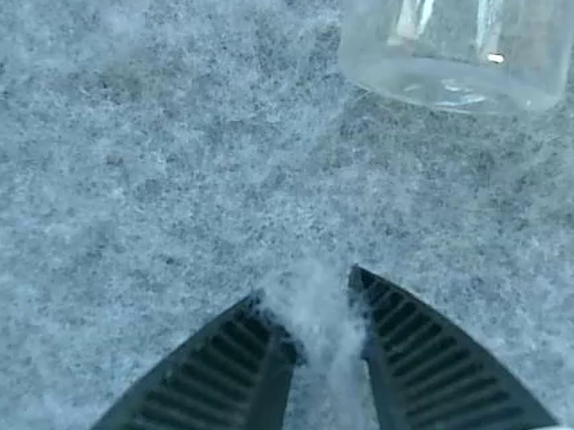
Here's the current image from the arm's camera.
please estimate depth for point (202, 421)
I'd estimate 0.093 metres.
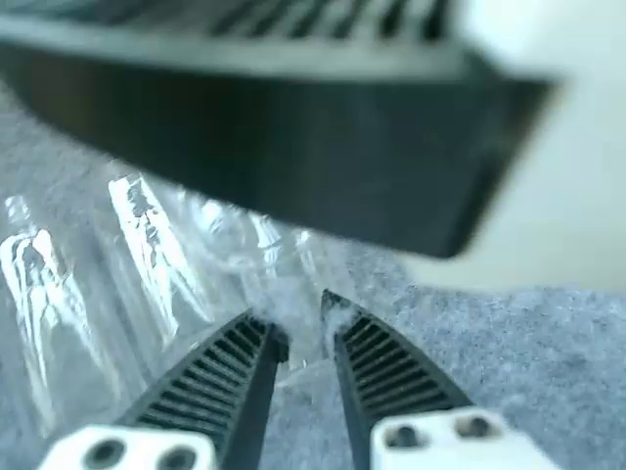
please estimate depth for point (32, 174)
I'd estimate 0.245 metres.
